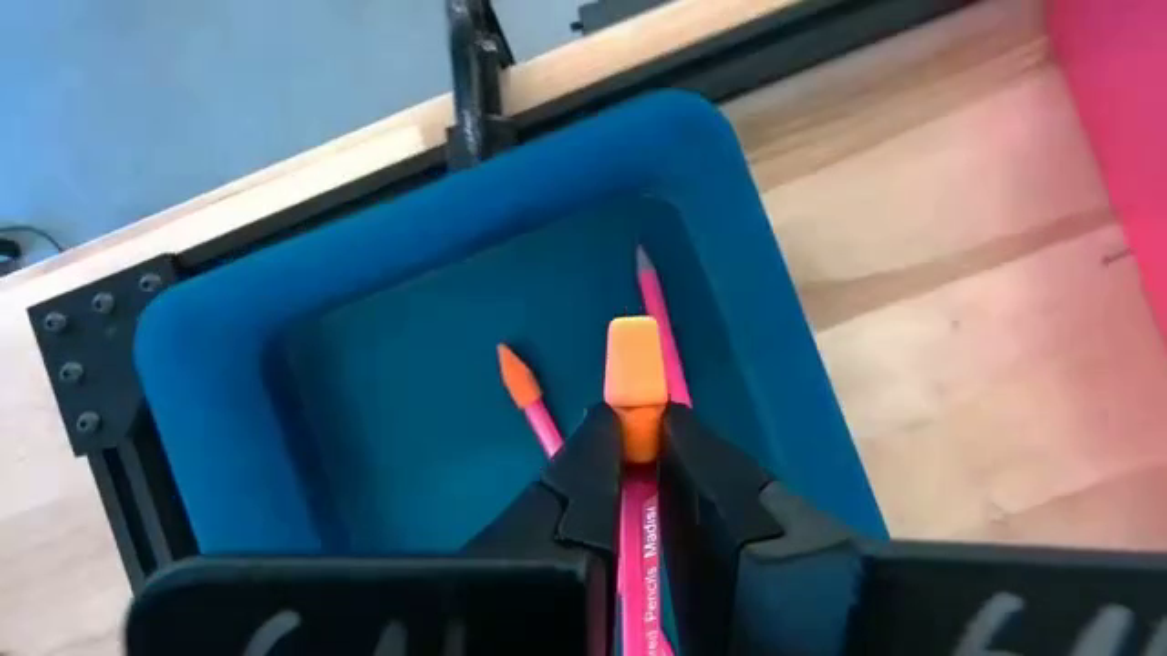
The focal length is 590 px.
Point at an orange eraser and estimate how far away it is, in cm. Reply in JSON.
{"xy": [633, 372], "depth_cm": 9.9}
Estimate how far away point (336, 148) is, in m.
0.24
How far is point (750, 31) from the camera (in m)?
0.21
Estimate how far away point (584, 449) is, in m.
0.09
